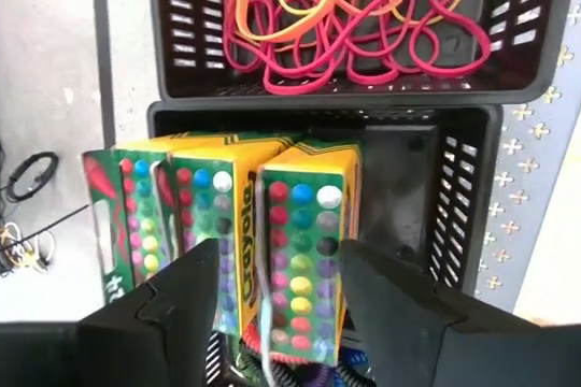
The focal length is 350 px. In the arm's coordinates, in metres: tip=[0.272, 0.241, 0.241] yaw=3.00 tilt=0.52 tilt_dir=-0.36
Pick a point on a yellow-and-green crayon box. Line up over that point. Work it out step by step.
Yellow-and-green crayon box: pixel (310, 177)
Where the gripper would land: (292, 248)
Error right in the picture ≈ 0.005 m
Error up in the picture ≈ 0.024 m
Picture right, in the arm's axes = (cos(yaw), sin(yaw)) = (cos(3.00), sin(3.00)) = (-0.990, 0.141)
Picture up, in the arm's axes = (-sin(yaw), cos(yaw)) = (-0.141, -0.990)
Move = error right * picture right + error up * picture up = 0.005 * (-0.990, 0.141) + 0.024 * (-0.141, -0.990) = (-0.008, -0.023) m
New position = tip + move = (0.272, 0.241) + (-0.008, -0.023) = (0.264, 0.218) m
Distance to move = sqrt((-0.008)^2 + (-0.023)^2) = 0.024 m
Lined up to begin with (within 0.02 m)? 0.024 >= 0.02, so no
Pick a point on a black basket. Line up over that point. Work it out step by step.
Black basket: pixel (523, 23)
Where the gripper would land: (292, 248)
Error right in the picture ≈ 0.060 m
Error up in the picture ≈ 0.075 m
Picture right, in the arm's axes = (cos(yaw), sin(yaw)) = (cos(3.00), sin(3.00)) = (-0.990, 0.141)
Picture up, in the arm's axes = (-sin(yaw), cos(yaw)) = (-0.141, -0.990)
Move = error right * picture right + error up * picture up = 0.060 * (-0.990, 0.141) + 0.075 * (-0.141, -0.990) = (-0.070, -0.066) m
New position = tip + move = (0.272, 0.241) + (-0.070, -0.066) = (0.202, 0.175) m
Distance to move = sqrt((-0.070)^2 + (-0.066)^2) = 0.096 m
Lined up to begin with (within 0.02 m)? 0.096 >= 0.02, so no
